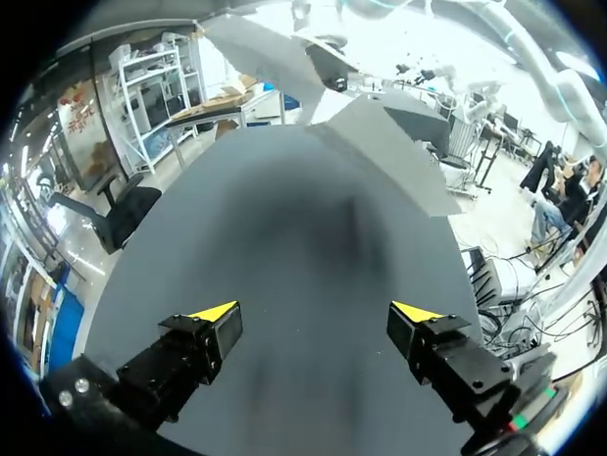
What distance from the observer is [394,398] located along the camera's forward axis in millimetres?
161

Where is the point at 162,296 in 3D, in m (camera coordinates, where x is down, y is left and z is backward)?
(0.112, 0.238, -0.272)

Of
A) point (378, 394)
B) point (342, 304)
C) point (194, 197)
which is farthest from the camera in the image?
point (194, 197)

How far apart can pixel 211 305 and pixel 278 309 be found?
0.331ft

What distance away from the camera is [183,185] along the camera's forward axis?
49.7cm

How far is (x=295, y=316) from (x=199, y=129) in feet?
12.646

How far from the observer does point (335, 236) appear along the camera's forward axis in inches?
13.29

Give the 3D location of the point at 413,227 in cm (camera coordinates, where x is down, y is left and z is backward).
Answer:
(-0.3, -20.1, -34.2)

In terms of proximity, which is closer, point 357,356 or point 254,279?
point 357,356

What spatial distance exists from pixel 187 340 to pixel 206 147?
9.933ft

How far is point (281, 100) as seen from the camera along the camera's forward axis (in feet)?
6.258

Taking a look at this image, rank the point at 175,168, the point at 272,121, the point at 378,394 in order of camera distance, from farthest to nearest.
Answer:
the point at 272,121 → the point at 175,168 → the point at 378,394

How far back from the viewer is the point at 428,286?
259 millimetres

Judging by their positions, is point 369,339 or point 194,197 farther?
point 194,197

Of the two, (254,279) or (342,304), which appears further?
(254,279)

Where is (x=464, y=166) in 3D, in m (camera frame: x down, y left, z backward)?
(-0.552, -1.372, -1.320)

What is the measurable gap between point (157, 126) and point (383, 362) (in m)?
3.195

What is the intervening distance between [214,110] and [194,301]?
4.611ft

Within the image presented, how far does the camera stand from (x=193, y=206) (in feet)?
1.403

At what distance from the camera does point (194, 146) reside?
2633 mm

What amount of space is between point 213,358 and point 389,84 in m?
3.839

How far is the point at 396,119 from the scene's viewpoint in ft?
3.291

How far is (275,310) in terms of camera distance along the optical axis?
257 mm
